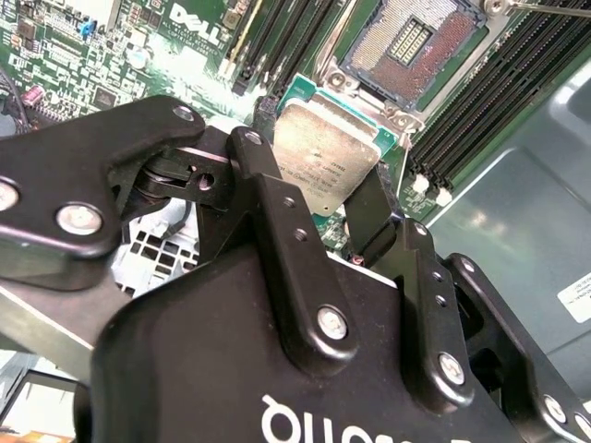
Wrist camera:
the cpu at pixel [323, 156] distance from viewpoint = 14.7 cm
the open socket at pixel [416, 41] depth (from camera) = 19.4 cm
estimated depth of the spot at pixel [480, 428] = 7.6 cm
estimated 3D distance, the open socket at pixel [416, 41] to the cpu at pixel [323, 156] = 10.0 cm
